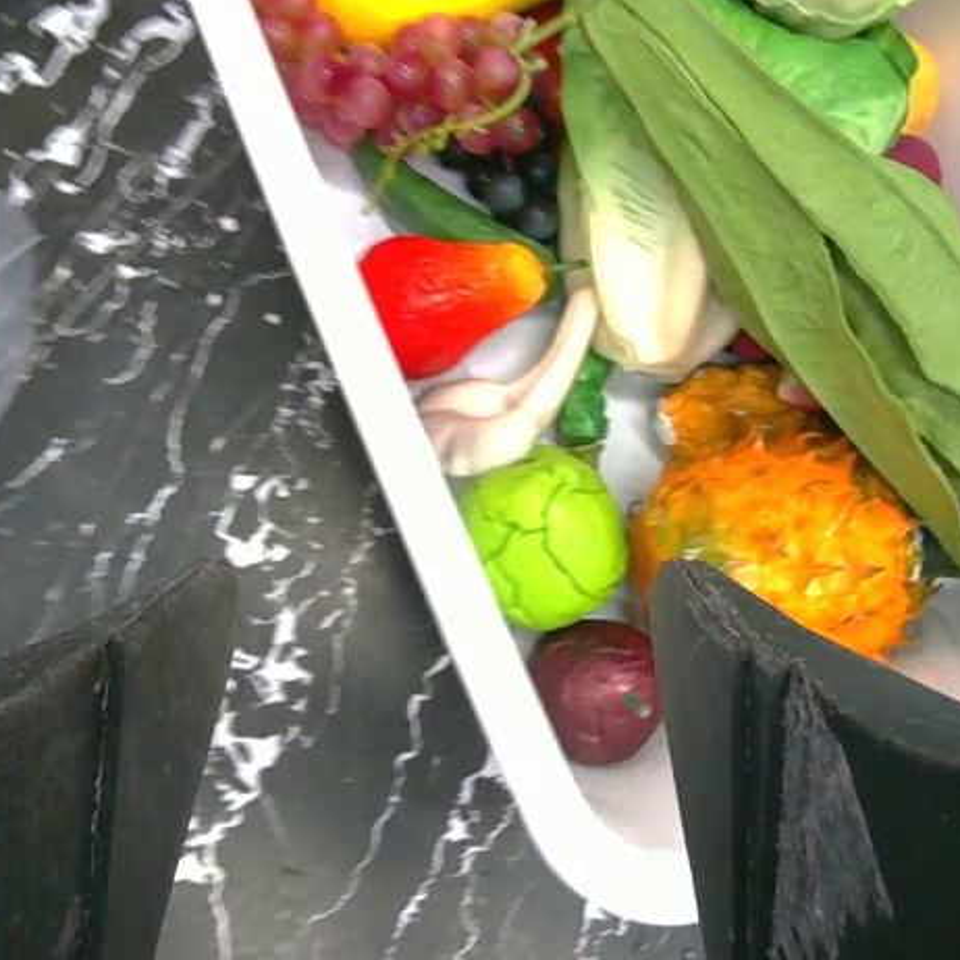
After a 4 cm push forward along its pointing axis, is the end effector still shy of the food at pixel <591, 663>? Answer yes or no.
yes
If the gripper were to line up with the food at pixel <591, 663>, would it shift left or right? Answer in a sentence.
Compared with the jaws, the food at pixel <591, 663> is off to the right.
